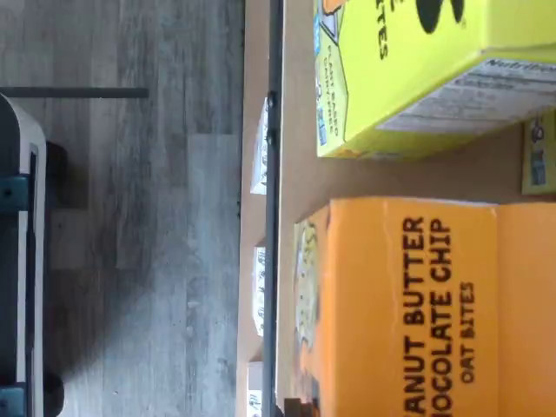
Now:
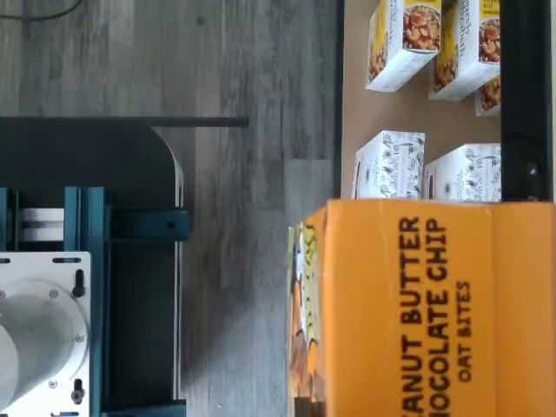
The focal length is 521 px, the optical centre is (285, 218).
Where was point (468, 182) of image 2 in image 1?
hidden
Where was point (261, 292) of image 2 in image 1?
[160, 273]
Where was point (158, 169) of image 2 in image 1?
[1, 132]
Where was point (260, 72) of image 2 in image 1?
[161, 41]
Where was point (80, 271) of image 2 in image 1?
out of view
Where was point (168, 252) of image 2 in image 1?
[11, 223]
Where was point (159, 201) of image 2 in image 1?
[1, 167]
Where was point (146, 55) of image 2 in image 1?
[38, 21]
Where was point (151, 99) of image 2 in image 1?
[42, 68]
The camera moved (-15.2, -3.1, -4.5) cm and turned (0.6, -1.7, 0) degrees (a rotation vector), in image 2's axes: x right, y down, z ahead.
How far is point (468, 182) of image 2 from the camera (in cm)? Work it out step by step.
Match in image 1: hidden, so can't triangulate
Depth by eye ≈ 79.2 cm
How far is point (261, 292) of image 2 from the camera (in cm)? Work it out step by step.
Match in image 1: (160, 273)
Lens distortion: small
Corrected for the turn = (160, 273) rotated by (-0.6, 1.7, 0) degrees = (176, 278)
Shift in x = 176 − 261 = -85 px
Pixels from centre = 176 − 285 = -109 px
Depth = (focal length × move right − pixels from centre × move ahead) / shift = (521 × (-15.2) − (-109) × (-4.5)) / (-85) = (-7919.2 − 490.5) / (-85) = -8409.7 / (-85) = 98.9 cm
